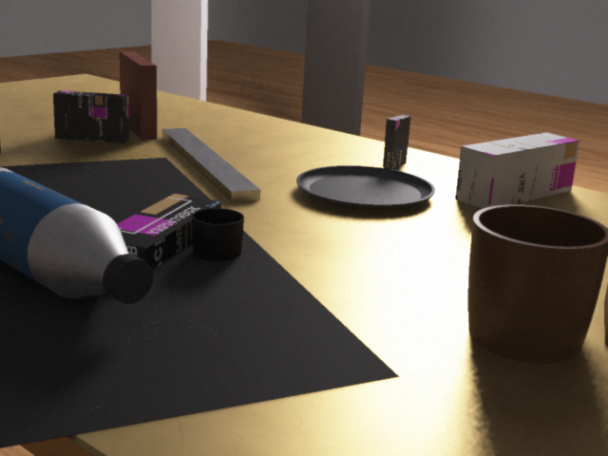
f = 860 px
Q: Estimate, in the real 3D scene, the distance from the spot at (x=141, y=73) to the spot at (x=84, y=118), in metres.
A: 0.085
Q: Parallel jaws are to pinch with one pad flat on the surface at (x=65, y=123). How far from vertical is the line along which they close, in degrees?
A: 90
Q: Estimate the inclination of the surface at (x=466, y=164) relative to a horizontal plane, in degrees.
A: 90
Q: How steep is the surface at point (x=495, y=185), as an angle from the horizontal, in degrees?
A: 89
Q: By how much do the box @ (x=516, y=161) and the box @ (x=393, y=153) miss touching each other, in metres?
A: 0.118
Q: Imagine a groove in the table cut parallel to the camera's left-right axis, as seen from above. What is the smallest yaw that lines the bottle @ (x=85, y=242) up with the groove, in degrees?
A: 45
